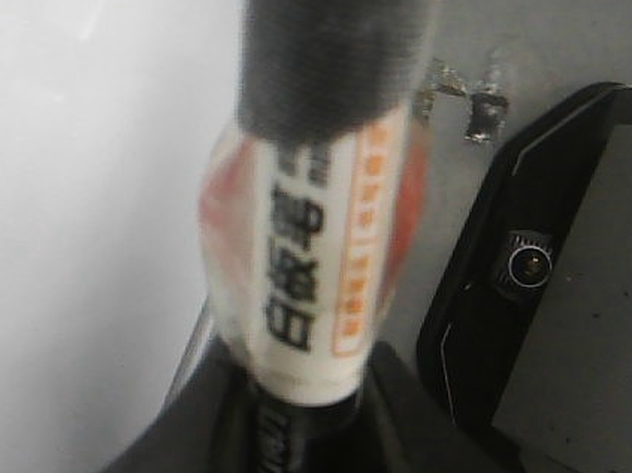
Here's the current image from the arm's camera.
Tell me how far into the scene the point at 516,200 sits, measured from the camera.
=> 95.1 cm.
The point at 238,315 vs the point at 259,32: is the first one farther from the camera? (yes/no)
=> Yes.
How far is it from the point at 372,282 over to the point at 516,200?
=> 89.8 cm.
